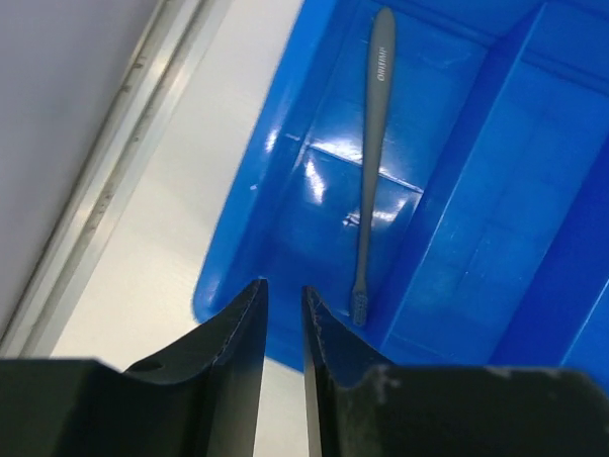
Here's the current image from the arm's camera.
Relative to the gripper, how far over to the left or right is the grey toothbrush at (382, 37)?
Answer: 2.0 inches to the right, approximately.
In which direction and by how much should the end effector translate sideways to align with the blue bin at (497, 240)?
Answer: Roughly 4.9 inches to the right for the blue bin at (497, 240).
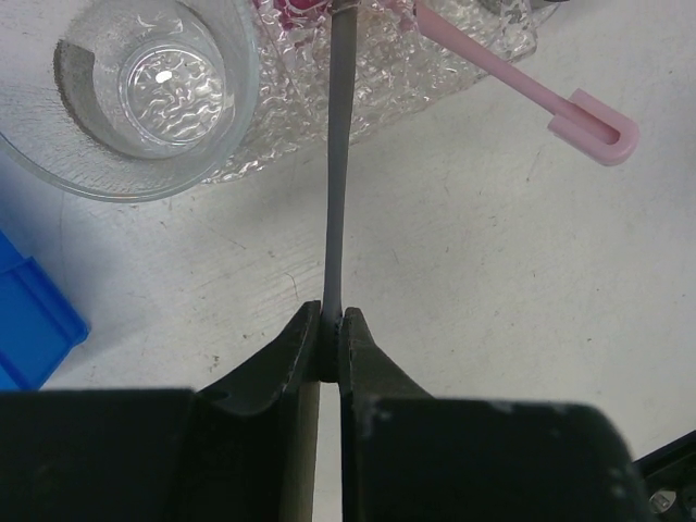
Relative to the gripper, how far over to the left or right is the blue bin at (41, 326)?
Answer: 6.0 inches to the left, approximately.
In which direction and by how much should the end effector translate sideways to align with the pink toothbrush at (585, 124)?
Answer: Roughly 3.4 inches to the right for the pink toothbrush at (585, 124).
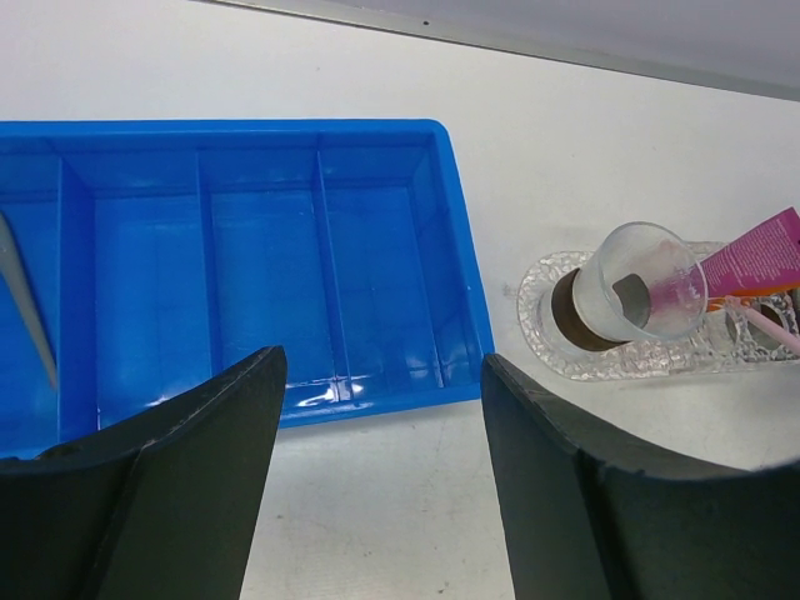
Relative to the gripper, how far over to the left or right is the blue bin at (184, 246)?
Answer: 6.2 inches to the left, approximately.
In which direction and by how much should the end effector translate sideways to align with the toothbrush at (34, 324)?
Answer: Roughly 9.4 inches to the left for the toothbrush at (34, 324).
